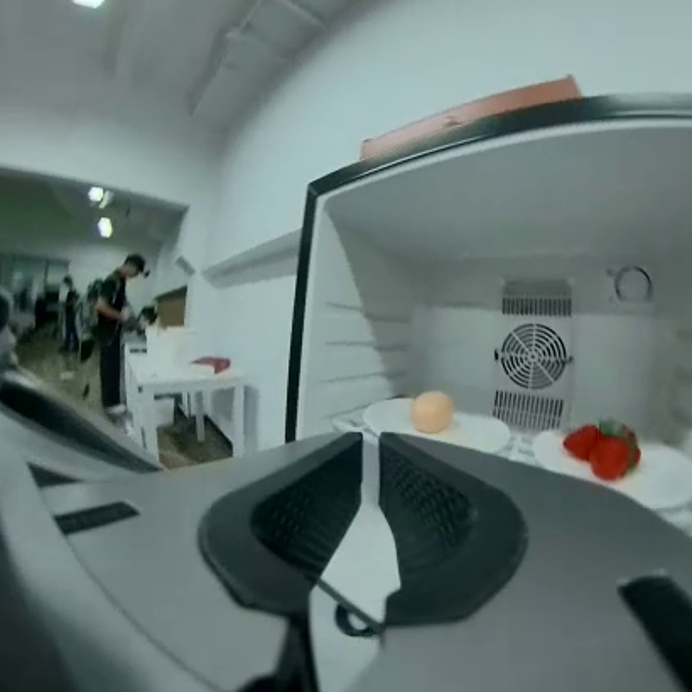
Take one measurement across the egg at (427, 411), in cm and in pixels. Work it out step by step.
Real size ≈ 4.3 cm
Edges: (410, 411), (453, 411)
Size in pixels = 453 − 410 = 43 px
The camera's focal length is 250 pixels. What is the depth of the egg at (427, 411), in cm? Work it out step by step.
Distance from the camera = focal length × real size / size in pixels = 250 × 4.3 / 43 = 25.0 cm
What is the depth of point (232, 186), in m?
1.770
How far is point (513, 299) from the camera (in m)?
0.315
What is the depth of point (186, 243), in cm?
209.6
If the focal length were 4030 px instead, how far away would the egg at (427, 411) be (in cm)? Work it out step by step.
Distance from the camera = focal length × real size / size in pixels = 4030 × 4.3 / 43 = 403.0 cm
